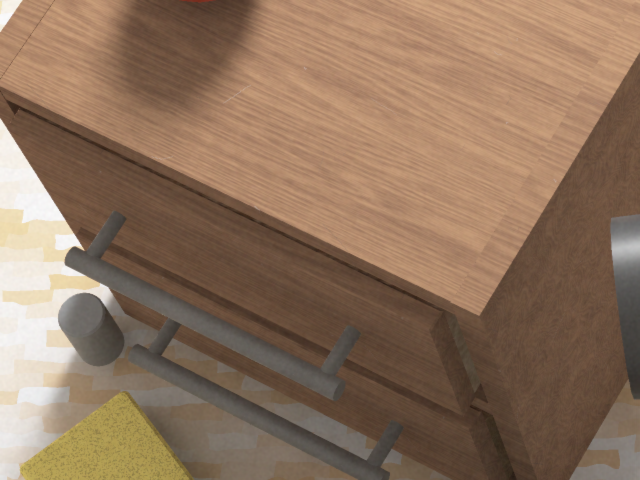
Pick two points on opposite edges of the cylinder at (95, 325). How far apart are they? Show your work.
Physical span ≈ 2.6 cm
Endpoints: (71, 342), (111, 316)
Span in pixels = √((111 − 71)² + (342 − 316)²) = 48 px
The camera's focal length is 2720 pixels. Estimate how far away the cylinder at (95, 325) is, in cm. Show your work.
Distance = focal length × physical span / span in pixels = 2720 × 2.6 / 48 = 147.3 cm
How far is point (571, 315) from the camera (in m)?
1.329
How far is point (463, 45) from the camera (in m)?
1.273
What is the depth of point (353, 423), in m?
1.453
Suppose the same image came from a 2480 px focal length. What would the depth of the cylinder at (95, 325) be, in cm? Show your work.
Distance = focal length × physical span / span in pixels = 2480 × 2.6 / 48 = 134.3 cm
